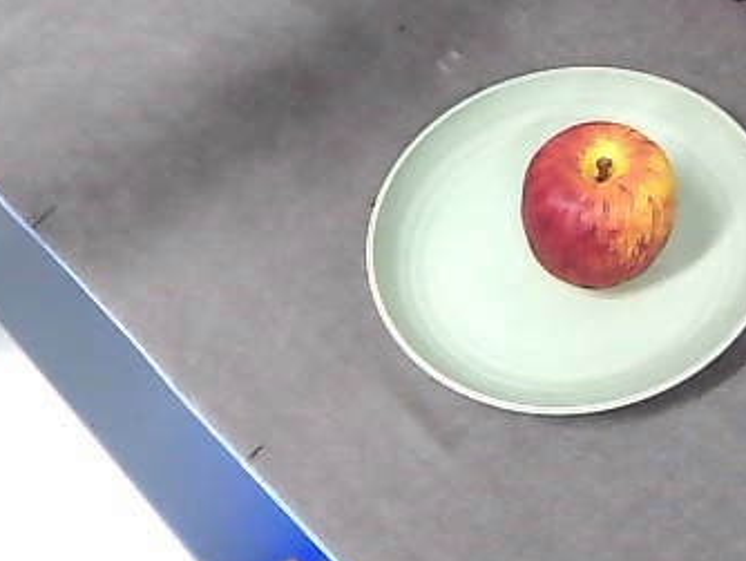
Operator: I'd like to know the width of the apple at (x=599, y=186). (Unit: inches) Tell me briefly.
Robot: My estimate is 2.6 in.
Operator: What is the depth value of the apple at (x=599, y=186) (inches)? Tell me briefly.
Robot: It's roughly 17.9 in from the lens.
